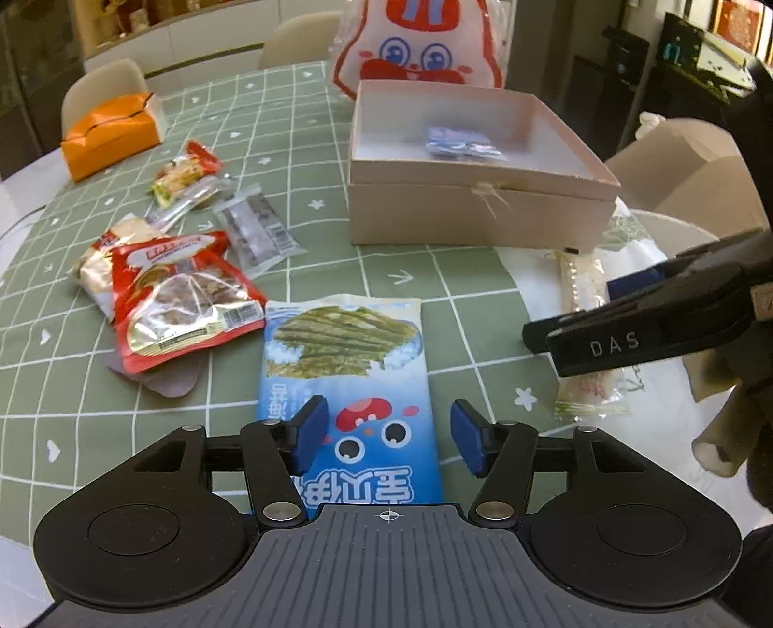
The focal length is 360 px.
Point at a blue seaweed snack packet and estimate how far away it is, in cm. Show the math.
Pixel: (350, 349)
Edges: (258, 412), (429, 394)
Size in the image = sqrt((429 - 258)^2 + (412 - 394)^2) = 172 px
Real size: about 8.4 cm
Distance from the camera = focal length * real size / size in the image = 360 * 8.4 / 172 = 17.6 cm
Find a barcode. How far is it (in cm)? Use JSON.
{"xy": [237, 317], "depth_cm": 20.4}
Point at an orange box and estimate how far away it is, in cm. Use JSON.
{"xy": [127, 125], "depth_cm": 34.6}
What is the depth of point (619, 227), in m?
0.275
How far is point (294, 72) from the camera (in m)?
0.497
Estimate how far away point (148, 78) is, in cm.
91.7
